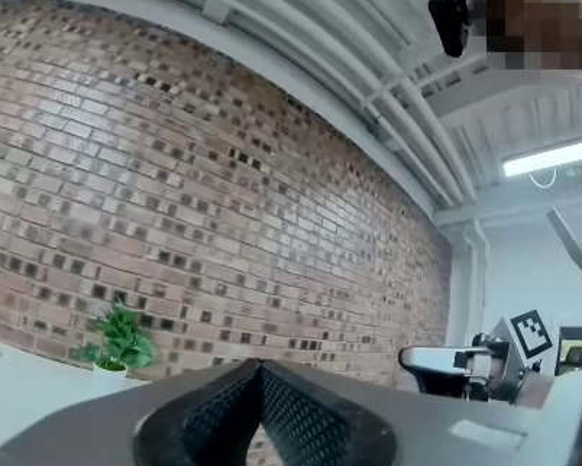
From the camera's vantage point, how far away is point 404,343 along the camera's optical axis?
1.683 m

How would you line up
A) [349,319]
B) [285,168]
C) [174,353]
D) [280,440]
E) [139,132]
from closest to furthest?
[280,440] < [174,353] < [139,132] < [285,168] < [349,319]

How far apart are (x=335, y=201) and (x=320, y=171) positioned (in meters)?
0.200

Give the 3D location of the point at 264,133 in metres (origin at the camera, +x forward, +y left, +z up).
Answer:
(1.096, 0.128, 0.518)

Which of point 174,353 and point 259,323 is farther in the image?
point 259,323

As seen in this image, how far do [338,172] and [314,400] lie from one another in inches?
56.54

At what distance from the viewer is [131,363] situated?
475 mm

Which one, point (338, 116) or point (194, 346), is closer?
point (194, 346)

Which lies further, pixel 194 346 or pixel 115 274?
pixel 194 346

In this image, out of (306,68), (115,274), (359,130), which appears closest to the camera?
(115,274)

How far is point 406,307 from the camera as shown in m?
1.738

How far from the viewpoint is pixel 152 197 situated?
0.721 meters

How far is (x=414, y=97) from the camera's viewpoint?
1273 mm

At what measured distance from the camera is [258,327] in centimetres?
89.8

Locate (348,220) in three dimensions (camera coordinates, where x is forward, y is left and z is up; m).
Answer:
(1.379, -0.358, 0.079)

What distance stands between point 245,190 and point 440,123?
1631mm

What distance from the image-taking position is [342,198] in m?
1.379

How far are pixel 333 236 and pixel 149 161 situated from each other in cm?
100.6

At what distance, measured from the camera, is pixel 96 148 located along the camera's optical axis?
609 mm

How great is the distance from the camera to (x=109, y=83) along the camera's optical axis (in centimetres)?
65.4

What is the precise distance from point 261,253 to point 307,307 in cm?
38.0

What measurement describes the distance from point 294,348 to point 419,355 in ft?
2.954

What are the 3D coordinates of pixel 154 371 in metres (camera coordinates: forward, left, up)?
(0.605, 0.493, -0.506)
